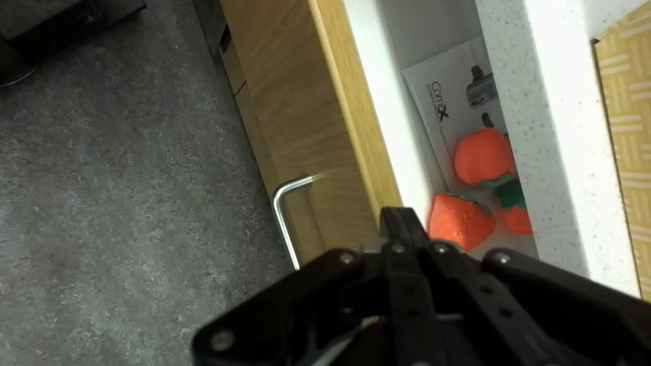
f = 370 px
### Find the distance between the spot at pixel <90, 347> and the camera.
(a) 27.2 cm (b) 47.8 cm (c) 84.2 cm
c

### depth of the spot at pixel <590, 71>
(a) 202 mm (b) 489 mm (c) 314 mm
a

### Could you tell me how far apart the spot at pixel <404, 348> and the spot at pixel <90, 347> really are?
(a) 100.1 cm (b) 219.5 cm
a

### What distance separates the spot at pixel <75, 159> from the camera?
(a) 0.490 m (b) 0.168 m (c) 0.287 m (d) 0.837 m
d

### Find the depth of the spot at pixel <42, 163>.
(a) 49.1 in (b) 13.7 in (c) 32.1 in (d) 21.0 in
c

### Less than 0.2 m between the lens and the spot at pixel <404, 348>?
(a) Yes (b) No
a

